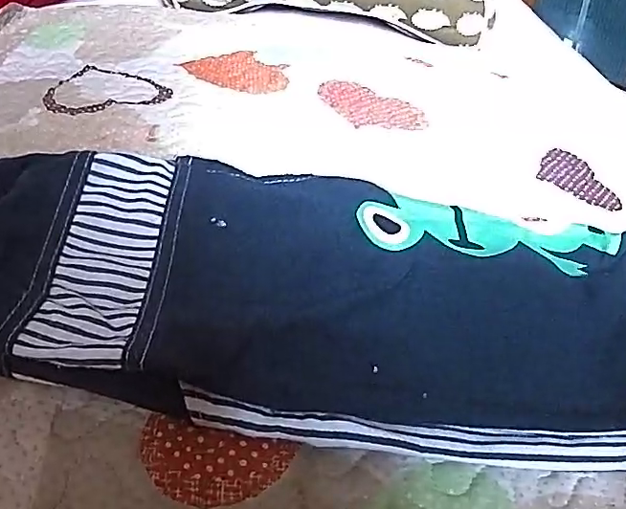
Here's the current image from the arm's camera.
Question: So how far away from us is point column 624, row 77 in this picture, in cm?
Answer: 309.8

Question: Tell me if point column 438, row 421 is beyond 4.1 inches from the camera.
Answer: yep

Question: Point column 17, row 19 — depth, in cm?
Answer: 60.7

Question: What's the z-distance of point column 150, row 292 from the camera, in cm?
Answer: 22.3

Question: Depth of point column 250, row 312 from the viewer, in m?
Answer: 0.224

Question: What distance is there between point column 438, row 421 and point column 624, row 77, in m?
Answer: 3.639

